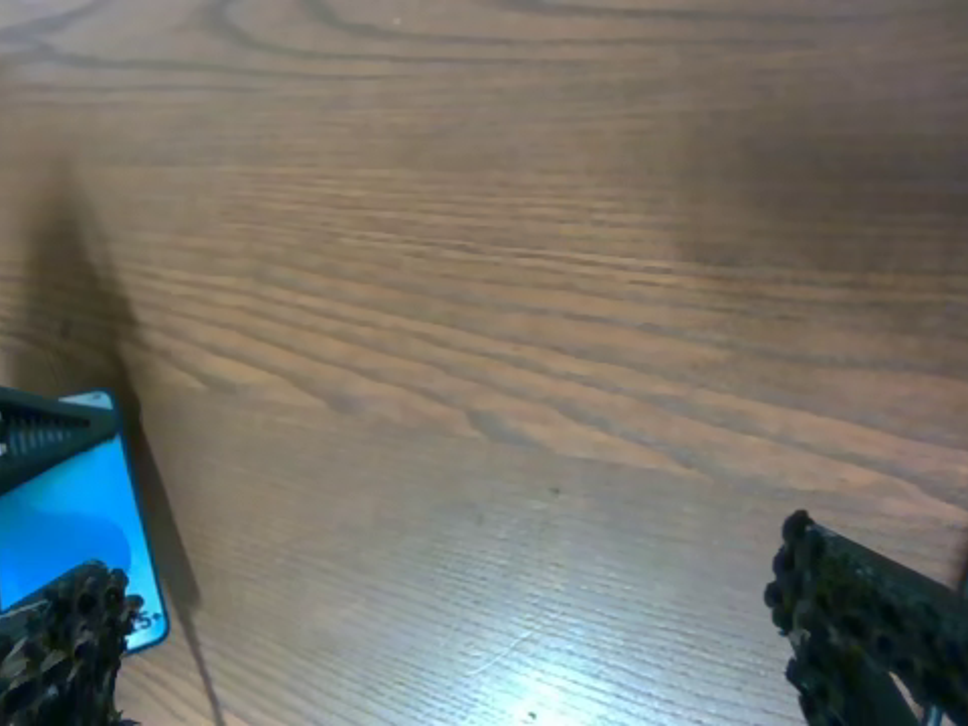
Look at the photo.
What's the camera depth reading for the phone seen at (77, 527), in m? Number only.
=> 0.339
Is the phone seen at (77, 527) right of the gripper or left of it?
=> left
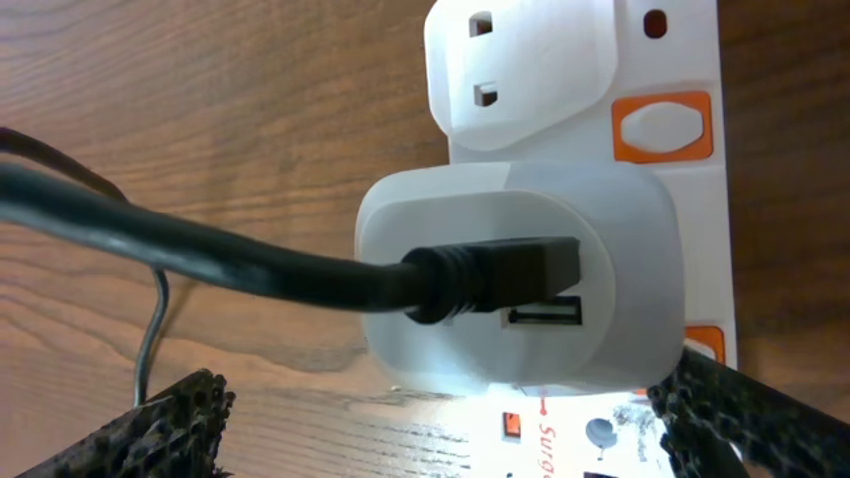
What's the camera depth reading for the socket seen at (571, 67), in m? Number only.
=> 0.100
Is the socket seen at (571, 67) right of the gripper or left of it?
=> right
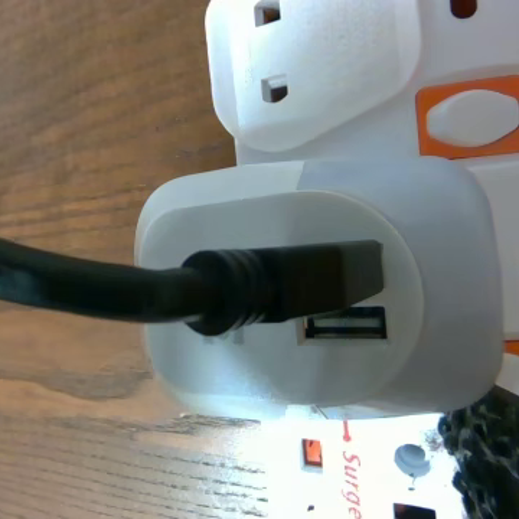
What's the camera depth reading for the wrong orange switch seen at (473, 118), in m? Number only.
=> 0.094
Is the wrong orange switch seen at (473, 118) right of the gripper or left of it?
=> right
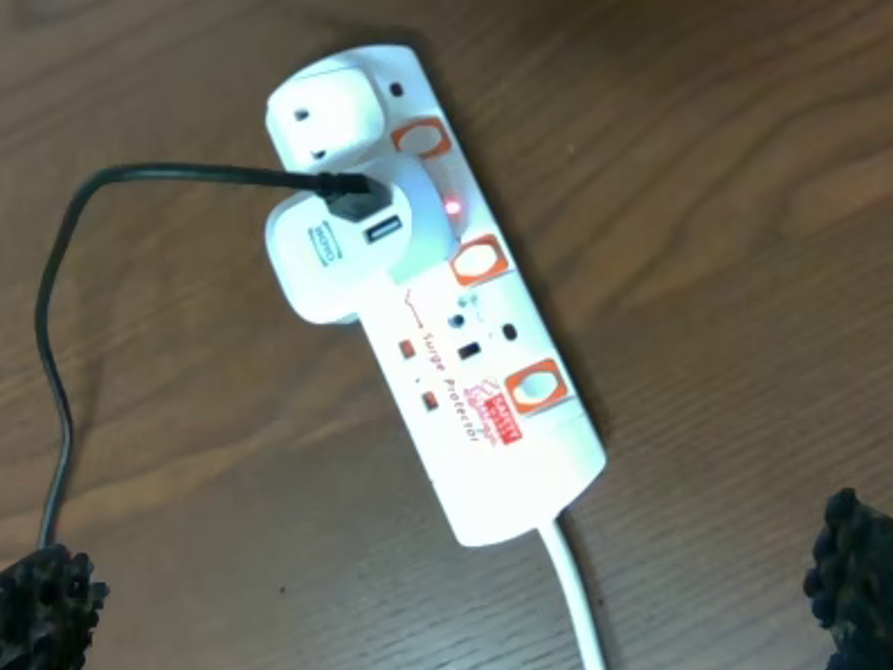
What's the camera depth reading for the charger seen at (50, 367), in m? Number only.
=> 0.346
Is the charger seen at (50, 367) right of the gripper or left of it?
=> left
